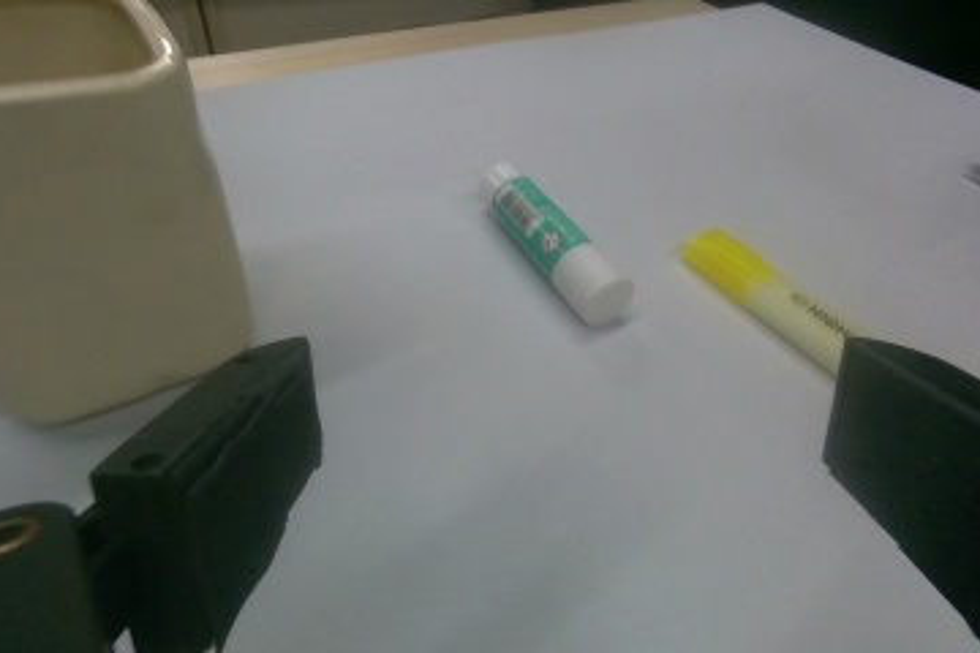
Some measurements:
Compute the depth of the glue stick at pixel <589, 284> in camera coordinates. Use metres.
around 0.243 m
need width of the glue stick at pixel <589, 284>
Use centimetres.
around 2.4 cm
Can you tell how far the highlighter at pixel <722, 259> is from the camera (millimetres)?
around 275 mm
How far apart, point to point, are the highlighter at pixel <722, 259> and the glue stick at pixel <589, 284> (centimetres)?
around 7.5 cm
